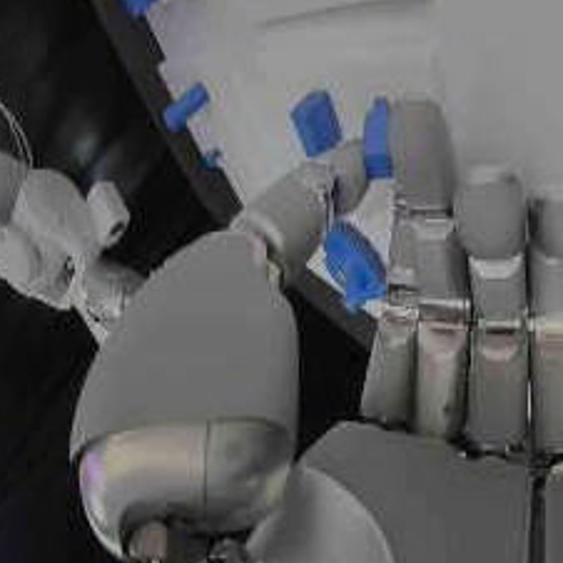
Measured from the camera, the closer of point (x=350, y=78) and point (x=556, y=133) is point (x=556, y=133).
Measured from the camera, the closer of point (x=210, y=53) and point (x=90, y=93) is point (x=210, y=53).
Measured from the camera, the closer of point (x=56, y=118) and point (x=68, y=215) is point (x=68, y=215).
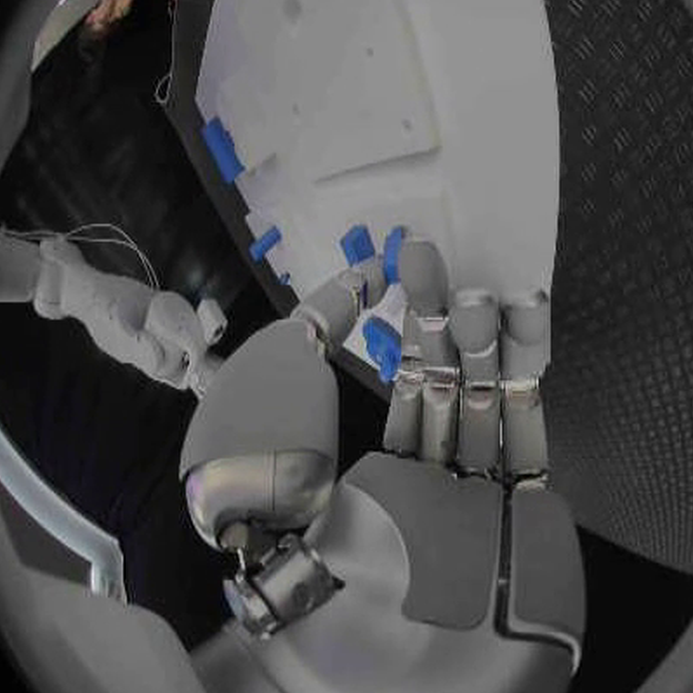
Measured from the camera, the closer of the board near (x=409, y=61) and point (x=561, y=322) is the board near (x=409, y=61).
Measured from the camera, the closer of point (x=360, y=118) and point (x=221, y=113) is point (x=360, y=118).
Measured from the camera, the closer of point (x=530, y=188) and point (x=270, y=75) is point (x=530, y=188).
